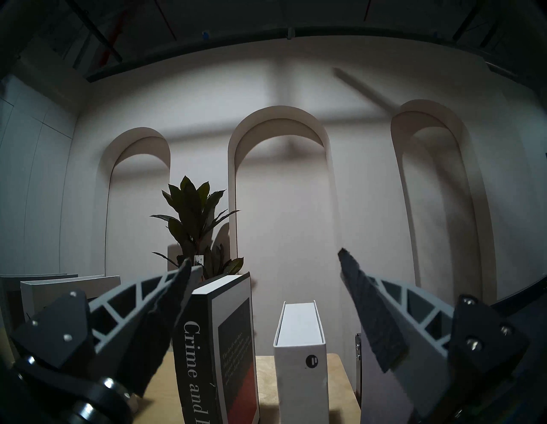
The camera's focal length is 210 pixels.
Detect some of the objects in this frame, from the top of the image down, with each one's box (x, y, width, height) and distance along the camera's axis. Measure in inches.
1. green potted plant: [151, 176, 93, 103], 50.3 in
2. black book: [172, 273, 87, 151], 7.3 in
3. white box: [274, 301, 55, 123], 6.8 in

